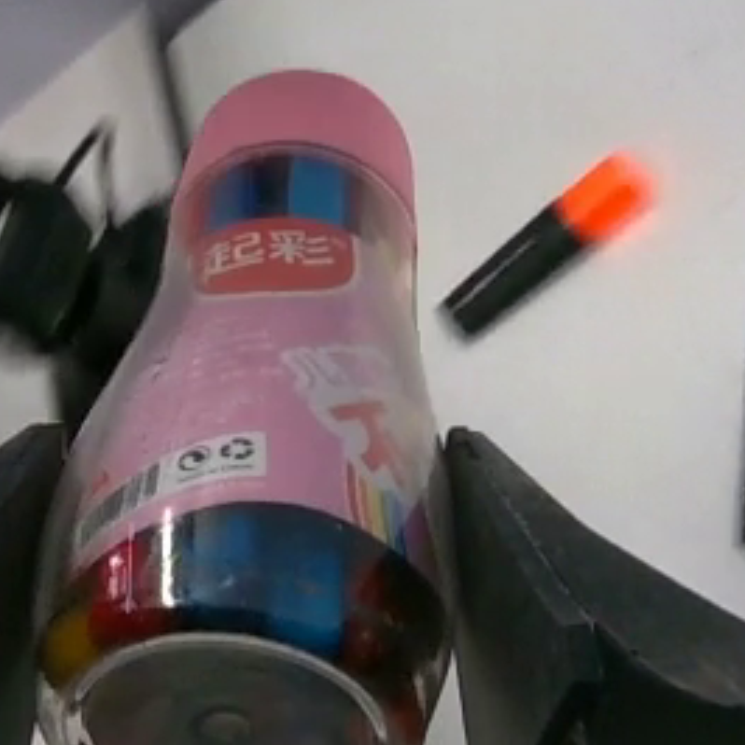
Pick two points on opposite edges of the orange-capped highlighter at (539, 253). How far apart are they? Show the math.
Real size ~ 10.7 cm
Edge pixels: (455, 323), (644, 169)
Size in pixels = sqrt((644 - 455)**2 + (323 - 169)**2) = 244 px
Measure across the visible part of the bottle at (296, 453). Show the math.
Real size ~ 4.4 cm
Edge pixels: (71, 453), (438, 453)
Size in pixels = 438 - 71 = 367 px
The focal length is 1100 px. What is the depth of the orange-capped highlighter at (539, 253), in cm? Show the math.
Distance = focal length * real size / size in pixels = 1100 * 10.7 / 244 = 48.2 cm
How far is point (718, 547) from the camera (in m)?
0.40
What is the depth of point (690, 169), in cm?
47.5
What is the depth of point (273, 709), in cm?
11.0
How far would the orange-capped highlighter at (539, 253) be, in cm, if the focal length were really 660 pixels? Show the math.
Distance = focal length * real size / size in pixels = 660 * 10.7 / 244 = 28.9 cm
